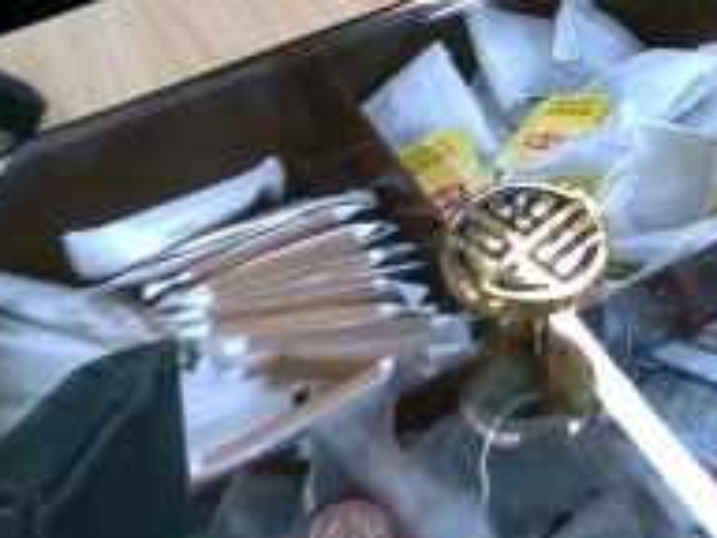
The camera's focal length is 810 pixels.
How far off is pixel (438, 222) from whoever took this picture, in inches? About 8.2 in.
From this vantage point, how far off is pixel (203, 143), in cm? About 26.1 cm.
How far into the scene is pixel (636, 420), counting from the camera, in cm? About 16.3 cm.
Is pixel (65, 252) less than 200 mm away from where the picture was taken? Nope.
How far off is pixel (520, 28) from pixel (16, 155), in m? About 0.160 m.
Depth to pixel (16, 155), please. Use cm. About 24.1 cm.
